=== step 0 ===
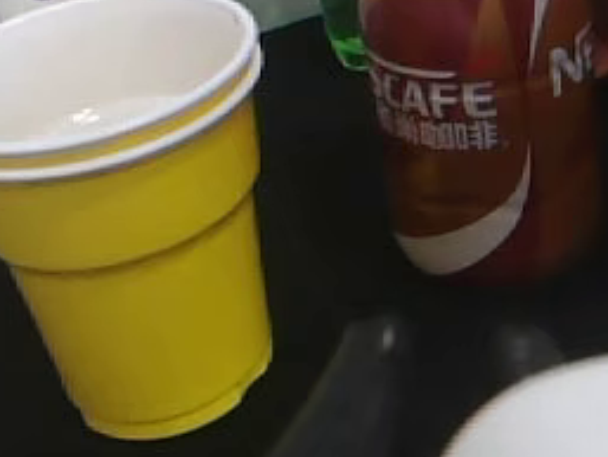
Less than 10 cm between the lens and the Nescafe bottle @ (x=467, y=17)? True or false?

false

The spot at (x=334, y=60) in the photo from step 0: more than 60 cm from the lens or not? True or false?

false

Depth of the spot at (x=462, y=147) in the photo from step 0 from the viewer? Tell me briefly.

It's 26.4 cm away.

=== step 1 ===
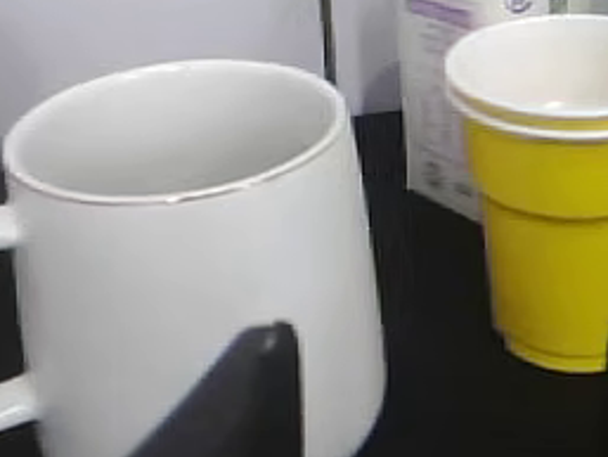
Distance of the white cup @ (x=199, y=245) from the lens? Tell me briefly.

25.1 cm.

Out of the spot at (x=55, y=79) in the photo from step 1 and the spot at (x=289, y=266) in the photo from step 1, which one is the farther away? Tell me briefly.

The spot at (x=55, y=79) in the photo from step 1 is the more distant one.

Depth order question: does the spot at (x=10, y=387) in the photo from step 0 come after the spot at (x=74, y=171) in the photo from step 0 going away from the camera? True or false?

true

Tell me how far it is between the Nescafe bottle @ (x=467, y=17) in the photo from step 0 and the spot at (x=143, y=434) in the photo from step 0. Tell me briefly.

It comes to 11.5 cm.

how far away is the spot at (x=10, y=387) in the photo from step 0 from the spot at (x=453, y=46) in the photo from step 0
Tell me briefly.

Roughly 13.1 cm in a straight line.

